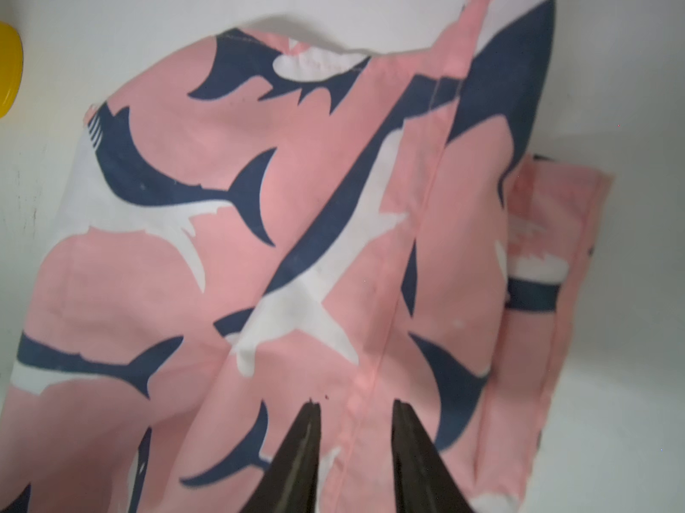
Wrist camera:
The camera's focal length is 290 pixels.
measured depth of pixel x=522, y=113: 10.7 centimetres
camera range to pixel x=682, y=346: 10.2 centimetres
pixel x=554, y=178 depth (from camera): 11.2 centimetres
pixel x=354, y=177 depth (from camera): 13.3 centimetres
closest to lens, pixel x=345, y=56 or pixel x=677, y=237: pixel x=677, y=237
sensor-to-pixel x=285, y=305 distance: 14.1 centimetres
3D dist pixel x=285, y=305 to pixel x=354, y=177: 6.6 centimetres
